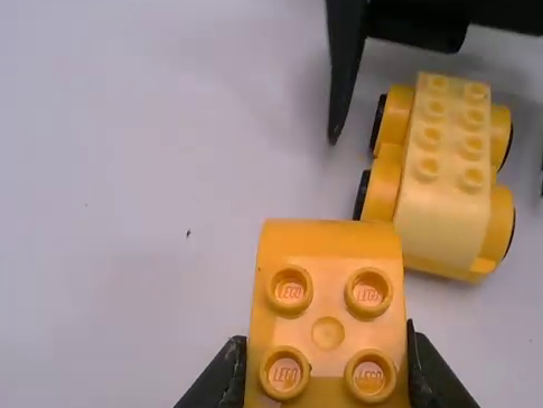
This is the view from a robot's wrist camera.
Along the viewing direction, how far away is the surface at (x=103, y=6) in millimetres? 283mm
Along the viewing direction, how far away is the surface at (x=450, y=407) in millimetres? 62mm
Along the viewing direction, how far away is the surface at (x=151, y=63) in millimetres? 251mm
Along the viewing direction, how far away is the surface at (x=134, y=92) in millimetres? 237mm
